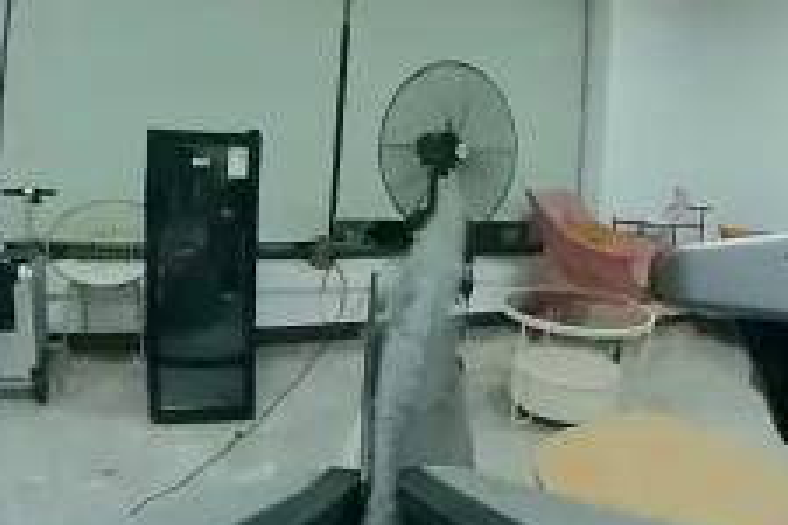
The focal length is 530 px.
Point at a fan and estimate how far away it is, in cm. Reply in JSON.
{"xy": [446, 127], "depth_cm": 244.0}
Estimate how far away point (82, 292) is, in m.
2.331
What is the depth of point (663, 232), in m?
3.487
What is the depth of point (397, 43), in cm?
306.3
